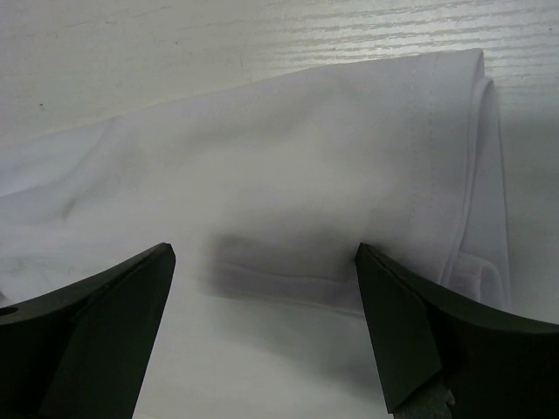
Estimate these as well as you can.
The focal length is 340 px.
### Next, the distance between the white t-shirt seen at (349, 175) and the surface at (123, 406).
A: 0.205 m
B: 0.115 m
B

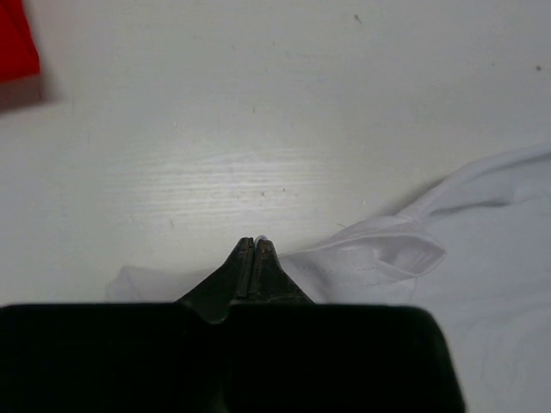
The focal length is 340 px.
### Next, the distance between the white t-shirt seen at (430, 284) and the surface at (457, 37).
A: 0.353 m
B: 0.177 m
C: 0.250 m
C

